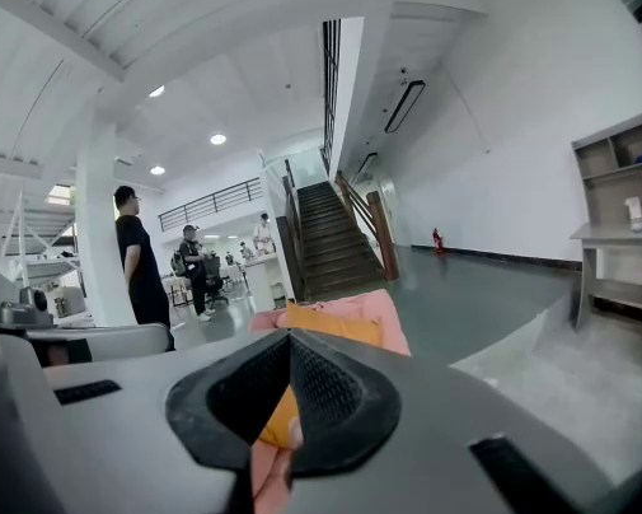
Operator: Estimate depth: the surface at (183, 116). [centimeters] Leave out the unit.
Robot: 366
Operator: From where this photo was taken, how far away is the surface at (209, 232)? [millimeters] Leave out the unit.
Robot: 6474
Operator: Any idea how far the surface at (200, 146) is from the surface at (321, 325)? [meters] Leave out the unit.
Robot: 7.41
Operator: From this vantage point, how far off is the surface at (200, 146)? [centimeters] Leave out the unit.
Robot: 522
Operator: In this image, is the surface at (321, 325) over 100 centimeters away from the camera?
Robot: no
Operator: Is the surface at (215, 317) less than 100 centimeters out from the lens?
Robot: no
